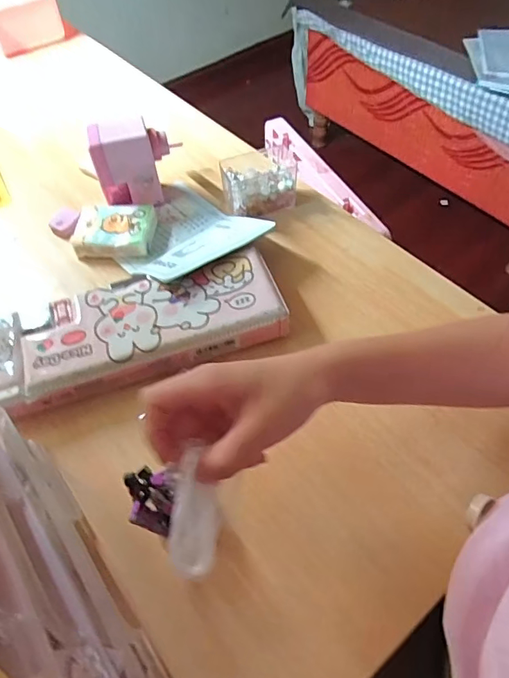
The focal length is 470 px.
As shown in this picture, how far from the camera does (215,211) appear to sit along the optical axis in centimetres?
49.2

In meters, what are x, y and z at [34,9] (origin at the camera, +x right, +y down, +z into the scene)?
(-0.328, -0.492, 0.708)

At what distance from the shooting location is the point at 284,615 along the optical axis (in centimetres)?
28.0

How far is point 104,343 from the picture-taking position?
361 millimetres

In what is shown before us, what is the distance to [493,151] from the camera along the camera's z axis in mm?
1243

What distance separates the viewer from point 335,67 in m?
1.52

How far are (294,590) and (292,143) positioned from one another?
583 millimetres

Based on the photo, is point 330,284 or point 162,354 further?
point 330,284

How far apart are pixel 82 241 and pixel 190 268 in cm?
13.6

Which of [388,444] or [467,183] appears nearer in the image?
[388,444]

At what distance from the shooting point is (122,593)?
0.29 m

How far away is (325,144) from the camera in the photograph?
186.5cm

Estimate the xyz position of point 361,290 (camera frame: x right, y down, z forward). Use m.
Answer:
(0.097, -0.044, 0.421)

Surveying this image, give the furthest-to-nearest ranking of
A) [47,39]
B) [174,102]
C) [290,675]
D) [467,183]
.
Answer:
[467,183] > [47,39] > [174,102] > [290,675]

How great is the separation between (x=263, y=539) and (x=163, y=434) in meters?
0.12

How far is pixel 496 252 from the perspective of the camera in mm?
1428

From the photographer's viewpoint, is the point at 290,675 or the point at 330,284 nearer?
the point at 290,675

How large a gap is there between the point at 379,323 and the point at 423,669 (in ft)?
0.85

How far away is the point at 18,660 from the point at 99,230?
383 millimetres

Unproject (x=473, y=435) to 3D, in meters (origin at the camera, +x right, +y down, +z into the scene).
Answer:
(0.159, 0.070, 0.336)

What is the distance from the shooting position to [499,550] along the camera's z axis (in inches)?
8.96

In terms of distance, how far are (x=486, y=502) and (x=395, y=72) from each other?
1364mm

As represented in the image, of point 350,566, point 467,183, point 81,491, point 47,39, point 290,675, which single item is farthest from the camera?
point 467,183
